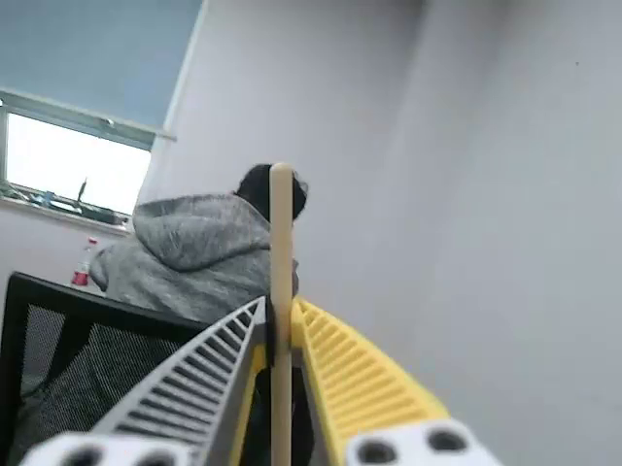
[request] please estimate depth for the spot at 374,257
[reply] 6.9ft
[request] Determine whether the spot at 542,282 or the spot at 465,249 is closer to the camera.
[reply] the spot at 542,282
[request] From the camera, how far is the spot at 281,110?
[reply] 8.0ft
